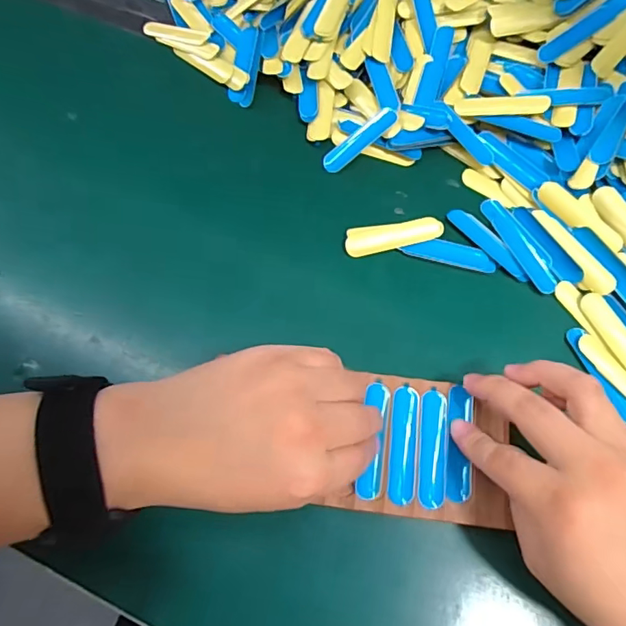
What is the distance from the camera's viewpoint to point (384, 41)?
37.7 cm

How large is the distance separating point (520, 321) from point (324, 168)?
168 millimetres

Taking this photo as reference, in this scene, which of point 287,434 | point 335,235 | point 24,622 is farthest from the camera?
point 24,622

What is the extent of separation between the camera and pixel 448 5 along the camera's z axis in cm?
37.3

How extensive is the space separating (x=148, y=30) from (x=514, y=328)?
35.7 cm

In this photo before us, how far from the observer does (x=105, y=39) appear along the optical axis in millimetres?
394

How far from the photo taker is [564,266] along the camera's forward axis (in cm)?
32.4

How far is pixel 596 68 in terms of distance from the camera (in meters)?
0.35

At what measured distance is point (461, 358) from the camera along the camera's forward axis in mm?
312

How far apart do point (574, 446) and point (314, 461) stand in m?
0.12

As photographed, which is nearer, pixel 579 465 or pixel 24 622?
pixel 579 465

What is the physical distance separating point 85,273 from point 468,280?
251 millimetres

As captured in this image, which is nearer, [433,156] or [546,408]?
[546,408]

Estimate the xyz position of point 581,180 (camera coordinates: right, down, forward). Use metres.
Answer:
(0.176, -0.087, 0.329)

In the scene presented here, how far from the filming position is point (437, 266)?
1.078ft

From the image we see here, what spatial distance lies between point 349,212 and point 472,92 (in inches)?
5.18

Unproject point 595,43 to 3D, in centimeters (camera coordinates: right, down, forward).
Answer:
(19.9, -19.0, 35.3)

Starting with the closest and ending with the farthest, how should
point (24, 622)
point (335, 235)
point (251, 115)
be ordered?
point (335, 235)
point (251, 115)
point (24, 622)

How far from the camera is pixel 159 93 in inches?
14.78

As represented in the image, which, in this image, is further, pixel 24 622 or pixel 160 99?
pixel 24 622

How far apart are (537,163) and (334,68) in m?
0.16

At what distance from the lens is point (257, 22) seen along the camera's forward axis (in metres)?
0.38

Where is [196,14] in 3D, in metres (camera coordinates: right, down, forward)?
(-0.093, -0.240, 0.402)
